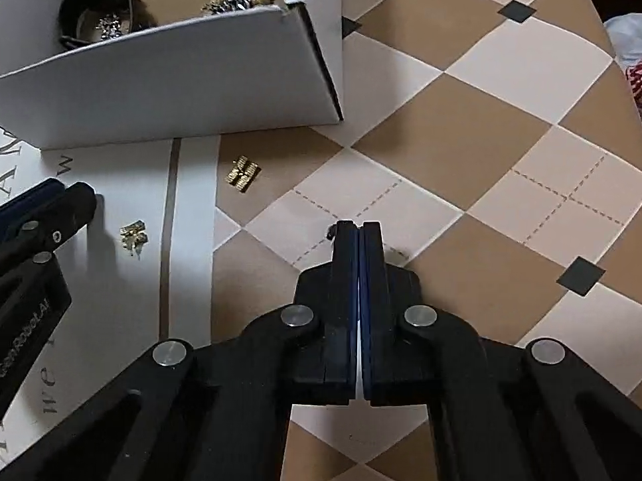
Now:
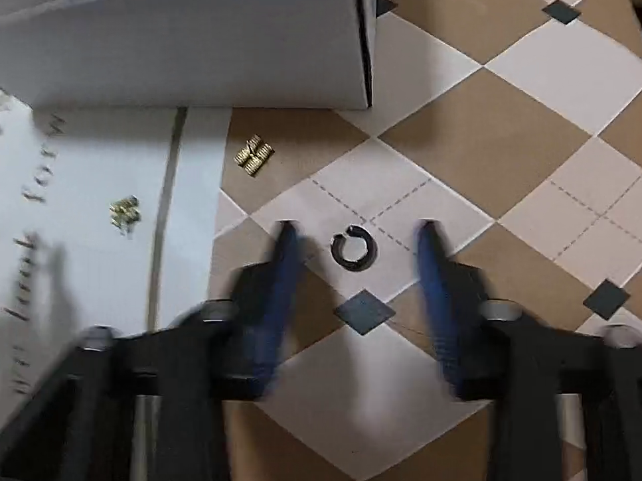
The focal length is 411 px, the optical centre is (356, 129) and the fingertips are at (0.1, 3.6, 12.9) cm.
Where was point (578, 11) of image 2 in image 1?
[533, 9]
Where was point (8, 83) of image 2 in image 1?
[17, 129]
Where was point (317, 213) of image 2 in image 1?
[302, 220]
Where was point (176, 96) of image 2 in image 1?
[168, 129]
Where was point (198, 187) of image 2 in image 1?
[196, 207]
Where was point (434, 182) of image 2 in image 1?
[405, 182]
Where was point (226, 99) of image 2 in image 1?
[212, 127]
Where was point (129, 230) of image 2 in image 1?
[138, 251]
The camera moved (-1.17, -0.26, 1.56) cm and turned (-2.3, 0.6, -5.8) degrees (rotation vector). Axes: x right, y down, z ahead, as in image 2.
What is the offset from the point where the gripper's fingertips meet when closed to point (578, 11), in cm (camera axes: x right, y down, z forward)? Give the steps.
Match in image 1: (533, 9)
Lens distortion: too large to triangulate
Depth by eye ~ 16.0 cm
Right of the camera ~ 10.0 cm
Down from the camera ~ -5.3 cm
Offset = (right, down, depth) - fingertips = (10.0, -5.3, 16.0) - (0.1, 3.6, 12.9) = (9.9, -8.9, 3.1) cm
Would closing now pinch that exact spot? no
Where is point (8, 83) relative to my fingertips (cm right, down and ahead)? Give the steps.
Match in image 1: (17, 129)
Lens distortion: too large to triangulate
Depth by eye ~ 13.8 cm
Right of the camera ~ -16.1 cm
Down from the camera ~ -2.1 cm
Offset = (right, down, depth) - fingertips = (-16.1, -2.1, 13.8) - (0.1, 3.6, 12.9) = (-16.2, -5.7, 0.9) cm
Would closing now pinch that exact spot? no
